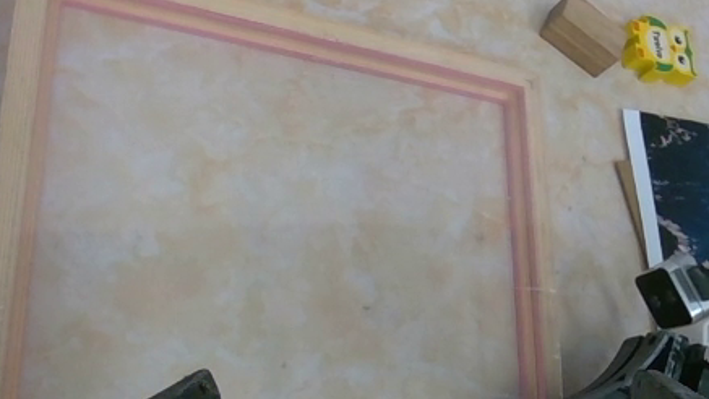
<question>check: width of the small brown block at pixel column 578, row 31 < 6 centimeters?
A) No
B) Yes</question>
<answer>B</answer>
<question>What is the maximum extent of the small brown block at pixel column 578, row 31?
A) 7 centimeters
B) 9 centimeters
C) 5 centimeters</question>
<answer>A</answer>
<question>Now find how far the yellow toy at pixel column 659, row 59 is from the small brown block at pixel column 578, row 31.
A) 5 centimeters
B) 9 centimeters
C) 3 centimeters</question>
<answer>B</answer>
